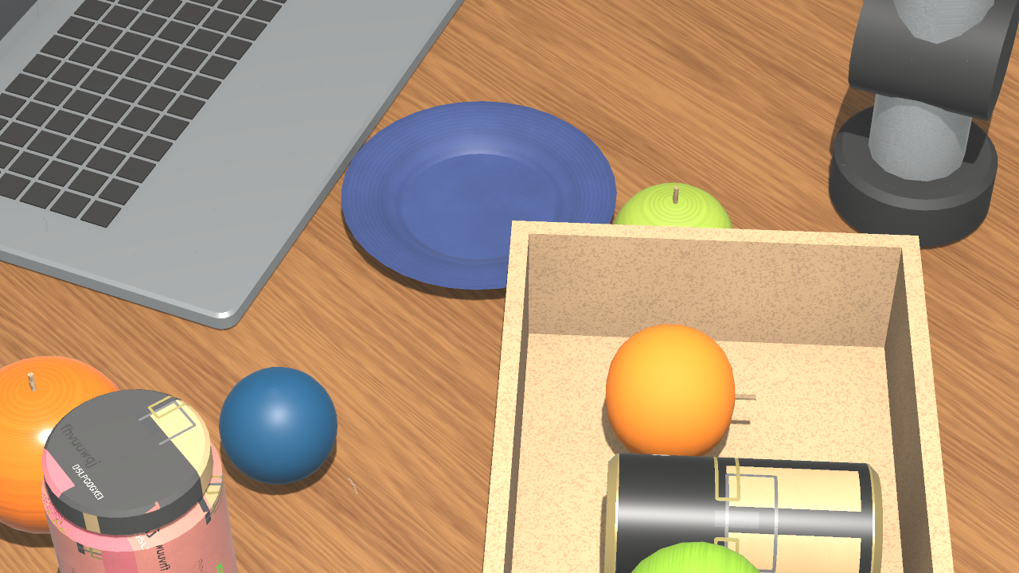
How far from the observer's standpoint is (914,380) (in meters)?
1.00

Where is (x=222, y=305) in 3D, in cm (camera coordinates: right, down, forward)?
(-14.8, 1.0, 112.3)

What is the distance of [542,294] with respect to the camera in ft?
3.61

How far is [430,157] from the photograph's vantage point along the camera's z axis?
1211 mm

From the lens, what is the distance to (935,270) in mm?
1156

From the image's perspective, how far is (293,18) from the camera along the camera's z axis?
128.9 centimetres

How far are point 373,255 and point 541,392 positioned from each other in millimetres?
124

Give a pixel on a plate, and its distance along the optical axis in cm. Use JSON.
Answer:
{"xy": [470, 189], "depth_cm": 119.6}

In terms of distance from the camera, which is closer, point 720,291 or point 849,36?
point 720,291

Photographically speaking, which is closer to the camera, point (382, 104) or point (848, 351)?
point (848, 351)

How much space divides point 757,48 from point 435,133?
208 millimetres

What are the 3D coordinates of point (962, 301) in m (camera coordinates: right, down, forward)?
(0.237, 0.008, 1.140)

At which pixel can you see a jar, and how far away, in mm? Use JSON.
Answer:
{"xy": [136, 489], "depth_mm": 863}

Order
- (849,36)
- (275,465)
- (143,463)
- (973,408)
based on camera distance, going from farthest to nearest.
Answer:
(849,36) → (973,408) → (275,465) → (143,463)

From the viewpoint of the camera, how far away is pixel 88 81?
49.12 inches

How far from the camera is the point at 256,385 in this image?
1.03m

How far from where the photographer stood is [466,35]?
129.6cm

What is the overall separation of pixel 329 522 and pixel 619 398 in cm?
15.1

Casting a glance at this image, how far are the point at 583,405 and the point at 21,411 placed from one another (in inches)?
10.91
